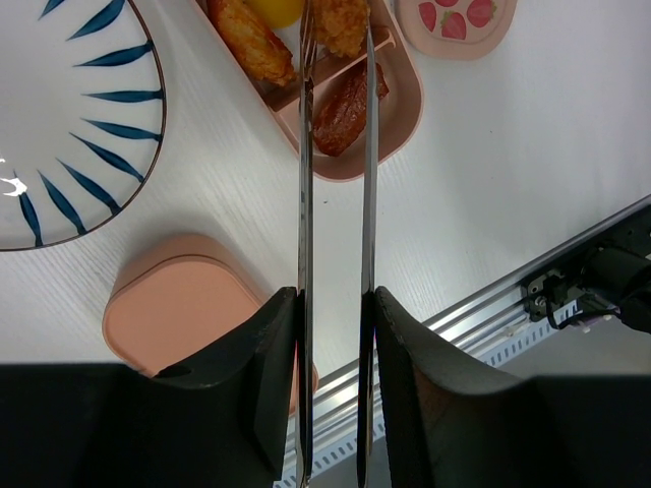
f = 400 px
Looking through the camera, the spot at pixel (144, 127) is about 0.261 metres away.
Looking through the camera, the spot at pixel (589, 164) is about 0.419 metres away.
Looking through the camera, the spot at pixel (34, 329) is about 0.304 metres away.
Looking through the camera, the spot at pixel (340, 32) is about 0.253 metres away.
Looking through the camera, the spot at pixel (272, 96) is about 0.274 metres away.
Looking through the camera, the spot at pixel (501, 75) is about 0.340 metres away.
